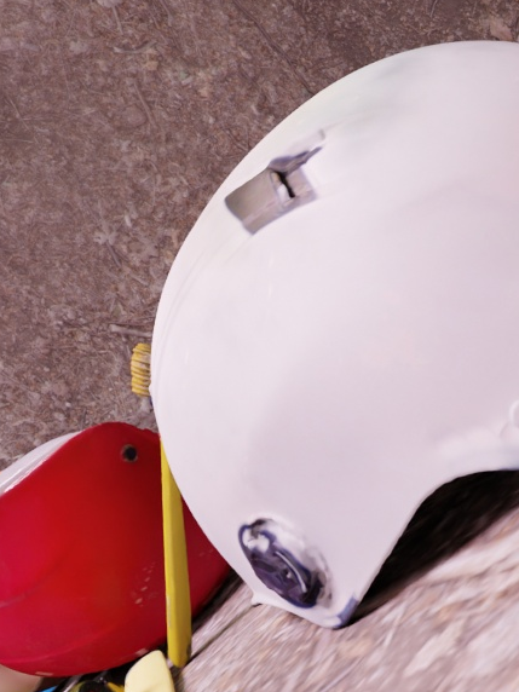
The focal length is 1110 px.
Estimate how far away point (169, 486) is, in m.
0.52
